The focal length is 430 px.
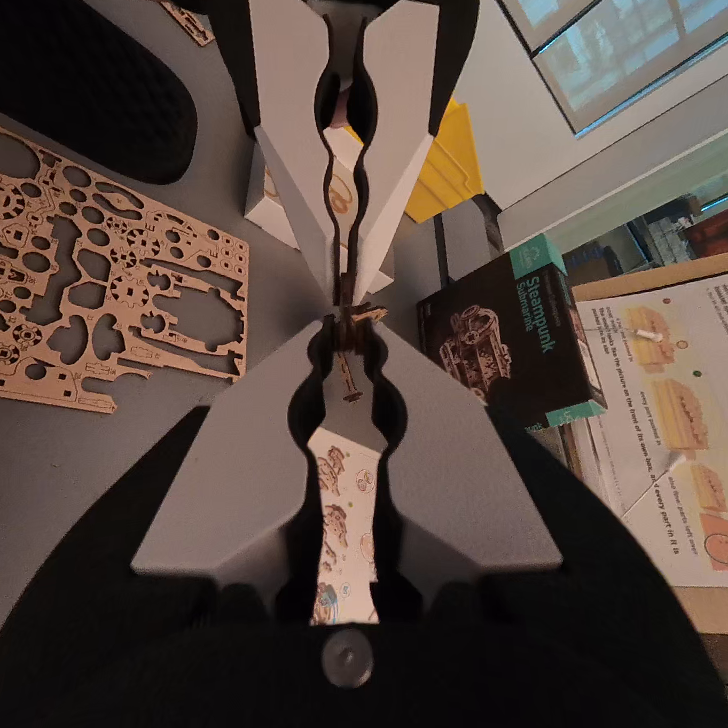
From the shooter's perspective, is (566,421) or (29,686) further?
(566,421)

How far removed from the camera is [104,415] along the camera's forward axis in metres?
0.24

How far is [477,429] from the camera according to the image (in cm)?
8.9

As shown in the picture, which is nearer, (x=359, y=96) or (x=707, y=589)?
(x=359, y=96)

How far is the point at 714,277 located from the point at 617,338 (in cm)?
11.3

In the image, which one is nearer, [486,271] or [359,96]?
[359,96]

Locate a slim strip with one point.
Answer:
(348, 382)

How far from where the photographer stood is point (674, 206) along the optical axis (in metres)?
3.25

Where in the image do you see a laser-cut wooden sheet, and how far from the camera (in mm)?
[64,279], 254 mm

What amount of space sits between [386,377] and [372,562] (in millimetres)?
276

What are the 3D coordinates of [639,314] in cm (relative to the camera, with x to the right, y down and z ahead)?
(29.1, -5.2, 46.3)

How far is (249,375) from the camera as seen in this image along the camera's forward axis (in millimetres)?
105

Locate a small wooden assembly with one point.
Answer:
[360, 318]

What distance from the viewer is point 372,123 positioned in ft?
0.47

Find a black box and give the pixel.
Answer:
(508,334)

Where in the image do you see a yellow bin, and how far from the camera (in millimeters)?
(446, 173), 554 millimeters

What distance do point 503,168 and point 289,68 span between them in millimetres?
3604

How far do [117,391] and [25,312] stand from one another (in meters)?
0.06

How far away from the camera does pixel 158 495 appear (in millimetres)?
74

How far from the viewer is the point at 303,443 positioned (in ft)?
0.35

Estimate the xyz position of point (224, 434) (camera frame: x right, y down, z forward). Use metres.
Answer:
(-0.029, 0.014, 0.087)

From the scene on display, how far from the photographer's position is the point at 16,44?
26.5cm
